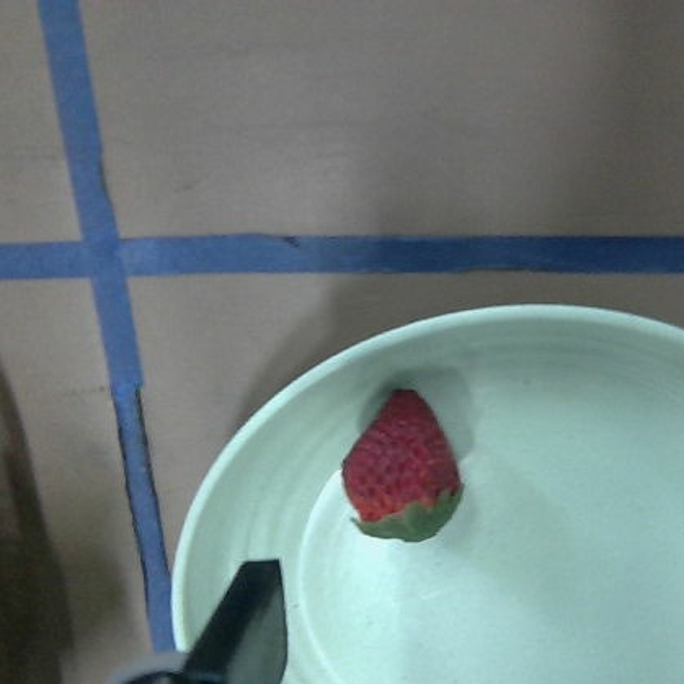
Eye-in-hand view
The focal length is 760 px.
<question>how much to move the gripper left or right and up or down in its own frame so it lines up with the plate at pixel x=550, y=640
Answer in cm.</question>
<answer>right 1.6 centimetres; down 5.5 centimetres</answer>
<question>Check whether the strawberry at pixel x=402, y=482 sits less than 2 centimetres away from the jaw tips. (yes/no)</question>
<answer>no</answer>
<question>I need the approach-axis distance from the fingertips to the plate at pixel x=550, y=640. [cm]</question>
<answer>7.0 centimetres</answer>
